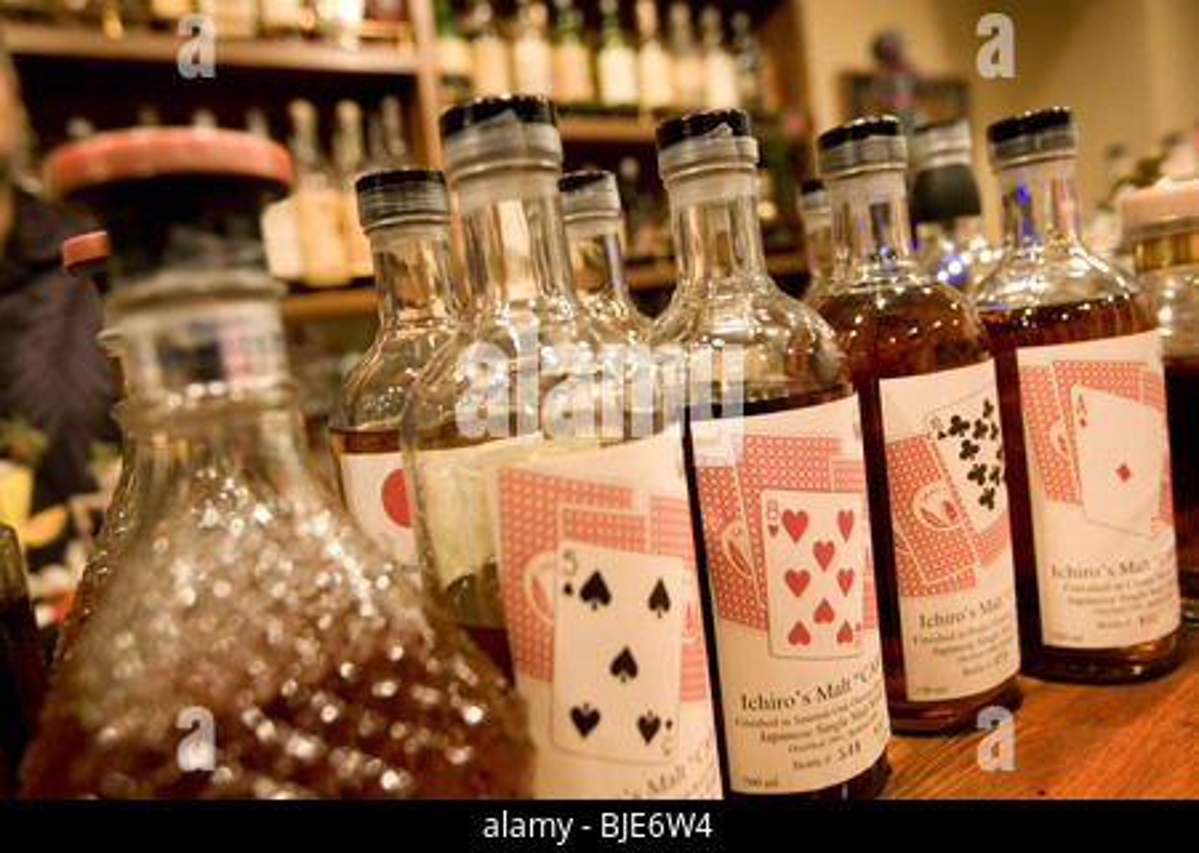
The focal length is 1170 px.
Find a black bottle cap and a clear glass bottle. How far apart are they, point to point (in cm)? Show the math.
Black bottle cap: pixel (496, 107), depth ≈ 35.6 cm
Clear glass bottle: pixel (558, 486), depth ≈ 35.5 cm
Gap in the image plane ≈ 11.7 cm
Depth gap = 35.6 − 35.5 = 0.1 cm
Straight-line distance = √(gap in the image plane² + depth gap²) = √(11.7² + 0.1²) = 11.7 cm
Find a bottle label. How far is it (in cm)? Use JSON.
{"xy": [792, 595], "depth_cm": 40.6}
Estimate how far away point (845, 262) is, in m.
0.498
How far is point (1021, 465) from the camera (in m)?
0.517
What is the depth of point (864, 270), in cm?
49.2
